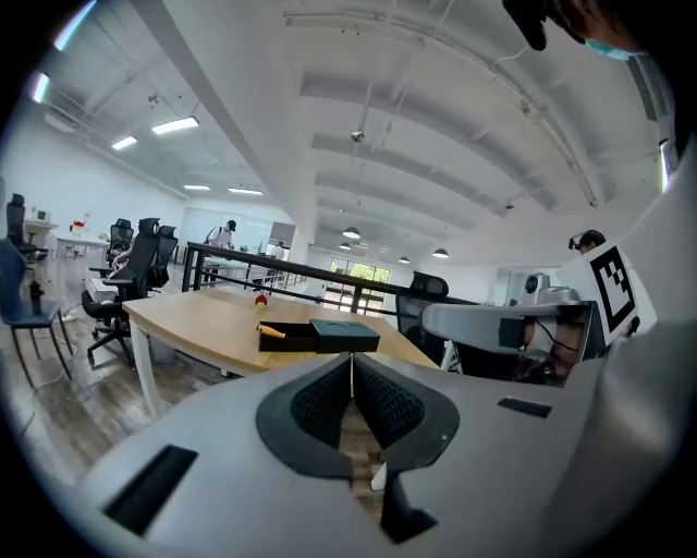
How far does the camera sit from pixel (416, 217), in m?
5.19 m
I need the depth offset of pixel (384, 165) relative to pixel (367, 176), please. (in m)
-0.70 m
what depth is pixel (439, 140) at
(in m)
2.34 m
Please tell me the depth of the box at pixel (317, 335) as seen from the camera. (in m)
0.53 m
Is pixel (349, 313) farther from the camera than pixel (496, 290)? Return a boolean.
false
